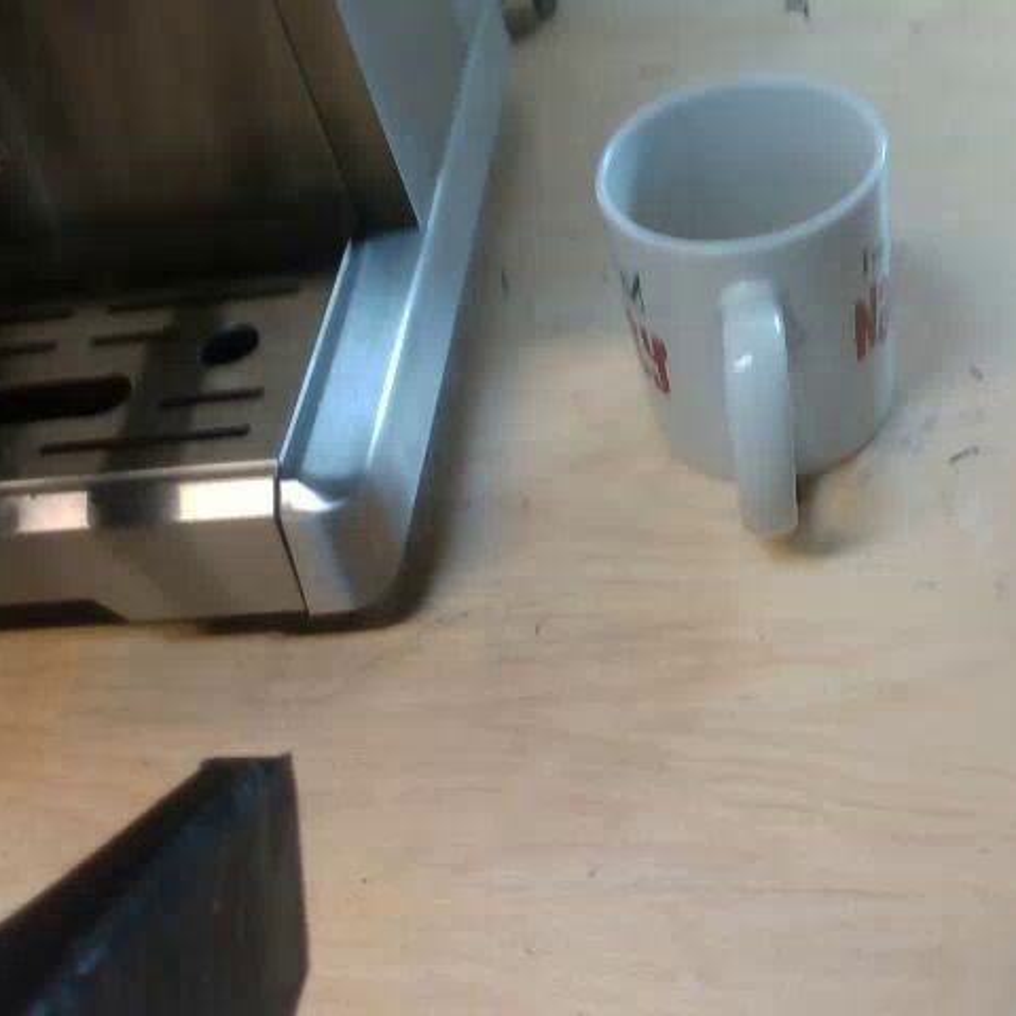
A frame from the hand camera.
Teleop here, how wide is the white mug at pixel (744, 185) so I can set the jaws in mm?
74mm
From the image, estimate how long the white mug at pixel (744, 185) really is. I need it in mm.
118mm
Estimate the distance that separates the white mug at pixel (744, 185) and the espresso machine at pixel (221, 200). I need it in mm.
172mm
